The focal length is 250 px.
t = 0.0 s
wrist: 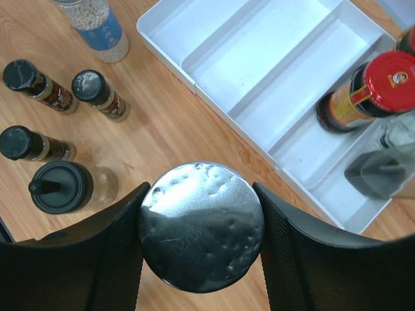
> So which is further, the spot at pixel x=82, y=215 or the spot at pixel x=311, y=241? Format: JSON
{"value": "spot at pixel x=82, y=215"}
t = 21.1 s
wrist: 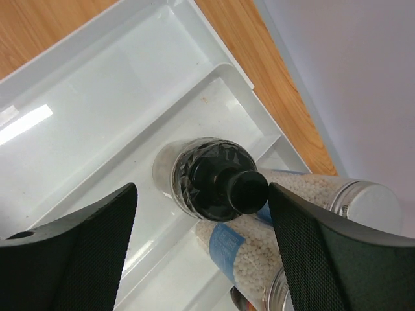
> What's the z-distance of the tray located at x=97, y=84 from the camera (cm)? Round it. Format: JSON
{"value_cm": 24}
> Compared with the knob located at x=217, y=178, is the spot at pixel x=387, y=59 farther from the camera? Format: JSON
{"value": true}
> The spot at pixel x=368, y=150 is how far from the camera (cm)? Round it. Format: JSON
{"value_cm": 33}
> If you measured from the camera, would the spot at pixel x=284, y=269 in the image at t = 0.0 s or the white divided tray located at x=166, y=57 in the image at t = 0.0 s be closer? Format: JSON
{"value": "spot at pixel x=284, y=269 in the image at t = 0.0 s"}
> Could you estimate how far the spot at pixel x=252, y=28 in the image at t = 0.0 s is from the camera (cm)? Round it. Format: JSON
{"value_cm": 41}
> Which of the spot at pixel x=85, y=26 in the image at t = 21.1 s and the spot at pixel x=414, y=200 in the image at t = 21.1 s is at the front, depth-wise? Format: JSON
{"value": "spot at pixel x=85, y=26 in the image at t = 21.1 s"}
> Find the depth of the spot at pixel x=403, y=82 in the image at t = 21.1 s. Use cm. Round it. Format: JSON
{"value_cm": 25}
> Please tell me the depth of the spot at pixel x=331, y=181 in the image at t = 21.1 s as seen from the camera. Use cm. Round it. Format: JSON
{"value_cm": 19}
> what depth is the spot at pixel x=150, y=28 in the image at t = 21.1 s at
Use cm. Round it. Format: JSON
{"value_cm": 26}
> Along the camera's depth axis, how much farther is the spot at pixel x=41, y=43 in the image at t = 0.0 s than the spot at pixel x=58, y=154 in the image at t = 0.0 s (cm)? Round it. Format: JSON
{"value_cm": 7}
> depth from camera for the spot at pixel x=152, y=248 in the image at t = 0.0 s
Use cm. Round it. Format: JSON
{"value_cm": 11}
